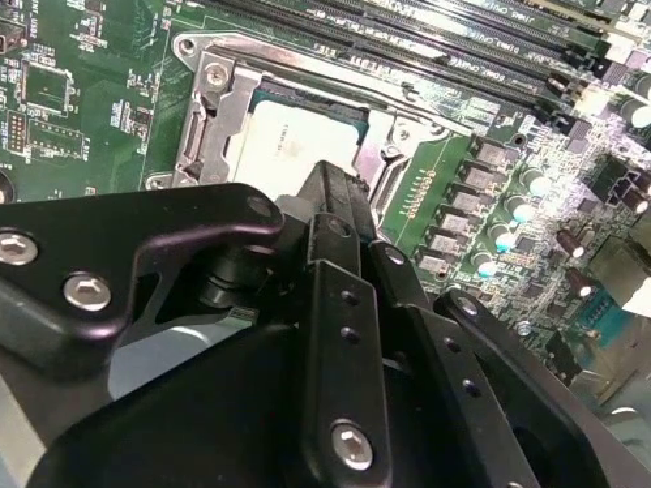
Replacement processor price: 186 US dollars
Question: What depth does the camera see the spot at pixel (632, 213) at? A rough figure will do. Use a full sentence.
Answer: The spot at pixel (632, 213) appears at a camera distance of 9 in.

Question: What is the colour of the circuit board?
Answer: Green

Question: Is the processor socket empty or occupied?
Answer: Occupied

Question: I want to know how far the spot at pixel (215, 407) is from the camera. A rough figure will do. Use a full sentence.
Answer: Measured from the camera, the spot at pixel (215, 407) is 3 in away.

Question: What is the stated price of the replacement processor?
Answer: The replacement processor is priced at 186 US dollars.

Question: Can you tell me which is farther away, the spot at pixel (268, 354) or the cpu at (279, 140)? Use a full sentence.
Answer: When the spot at pixel (268, 354) and the cpu at (279, 140) are compared by camera distance, the farther is the cpu at (279, 140).

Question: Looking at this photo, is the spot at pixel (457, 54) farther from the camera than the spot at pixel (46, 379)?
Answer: Yes

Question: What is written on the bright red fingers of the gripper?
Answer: The gripper's fingers are black, not red.

